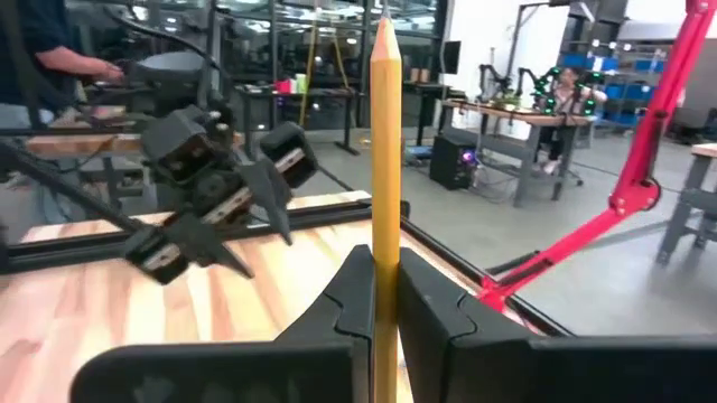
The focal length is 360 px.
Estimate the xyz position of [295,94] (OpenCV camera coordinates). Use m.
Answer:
(-0.688, -1.173, 4.109)

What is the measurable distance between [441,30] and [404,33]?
0.536 m

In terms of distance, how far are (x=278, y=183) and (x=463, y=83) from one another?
4106 millimetres

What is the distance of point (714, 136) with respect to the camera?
4.161 meters

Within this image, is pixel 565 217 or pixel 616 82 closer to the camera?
pixel 565 217

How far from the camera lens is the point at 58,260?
0.608 m

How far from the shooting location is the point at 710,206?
2.340 metres

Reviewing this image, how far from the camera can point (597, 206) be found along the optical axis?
11.454ft

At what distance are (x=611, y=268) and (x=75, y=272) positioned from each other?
2847mm

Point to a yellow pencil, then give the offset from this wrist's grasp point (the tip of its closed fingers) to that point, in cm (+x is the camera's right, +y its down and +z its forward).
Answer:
(384,146), offset (-0.4, -3.1, -2.0)

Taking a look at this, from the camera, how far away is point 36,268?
0.595m

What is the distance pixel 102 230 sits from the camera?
0.708 metres

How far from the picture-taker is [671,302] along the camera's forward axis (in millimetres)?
2080

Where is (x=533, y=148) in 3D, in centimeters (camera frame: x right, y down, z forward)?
(156.5, -44.4, 320.4)

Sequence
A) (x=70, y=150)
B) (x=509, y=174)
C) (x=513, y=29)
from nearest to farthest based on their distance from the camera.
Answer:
(x=70, y=150), (x=509, y=174), (x=513, y=29)

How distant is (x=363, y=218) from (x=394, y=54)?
2.601 ft

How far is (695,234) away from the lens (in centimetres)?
261.7

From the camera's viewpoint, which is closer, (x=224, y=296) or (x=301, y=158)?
(x=301, y=158)
